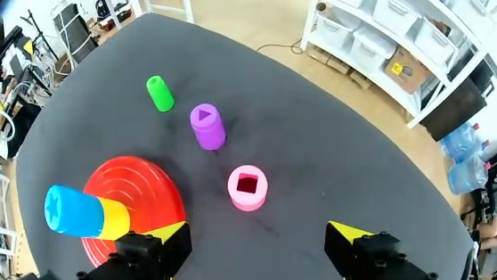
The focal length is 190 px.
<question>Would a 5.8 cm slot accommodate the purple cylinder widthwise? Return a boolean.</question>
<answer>true</answer>
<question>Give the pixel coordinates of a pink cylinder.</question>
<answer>(247, 187)</answer>
